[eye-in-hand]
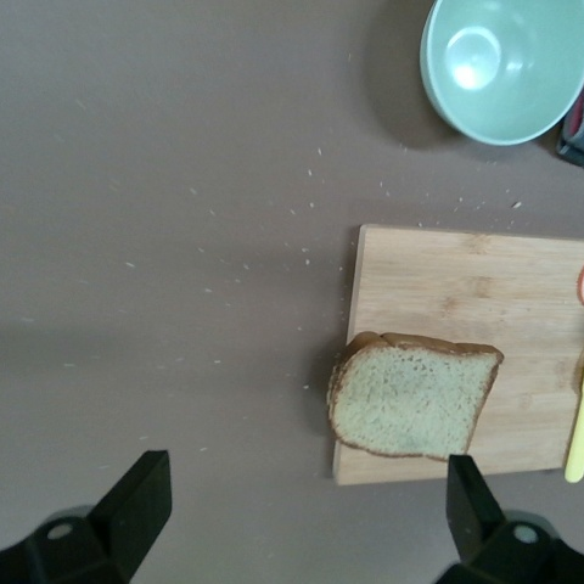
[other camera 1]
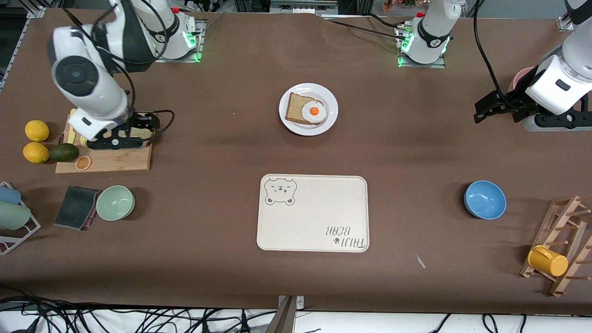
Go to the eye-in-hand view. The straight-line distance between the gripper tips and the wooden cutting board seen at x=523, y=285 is 307 mm.
